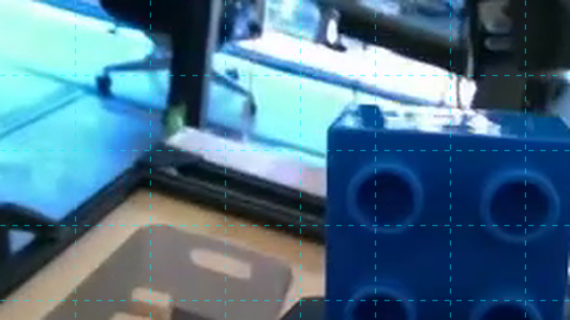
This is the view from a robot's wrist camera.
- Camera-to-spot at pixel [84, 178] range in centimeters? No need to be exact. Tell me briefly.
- 269 centimetres.
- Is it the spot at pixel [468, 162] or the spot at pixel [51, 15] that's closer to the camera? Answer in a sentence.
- The spot at pixel [468, 162] is closer.
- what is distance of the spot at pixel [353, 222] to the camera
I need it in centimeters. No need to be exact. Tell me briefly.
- 9 centimetres or so.
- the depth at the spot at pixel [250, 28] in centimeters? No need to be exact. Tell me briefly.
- 283 centimetres or so.
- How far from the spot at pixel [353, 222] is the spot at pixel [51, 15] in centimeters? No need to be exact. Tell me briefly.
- 448 centimetres or so.
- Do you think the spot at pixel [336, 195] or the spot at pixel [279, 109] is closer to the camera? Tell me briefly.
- the spot at pixel [336, 195]
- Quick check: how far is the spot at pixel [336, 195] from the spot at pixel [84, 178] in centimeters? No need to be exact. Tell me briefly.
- Roughly 271 centimetres in a straight line.
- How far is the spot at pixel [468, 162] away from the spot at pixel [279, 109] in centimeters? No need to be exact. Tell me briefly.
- About 332 centimetres, straight-line.
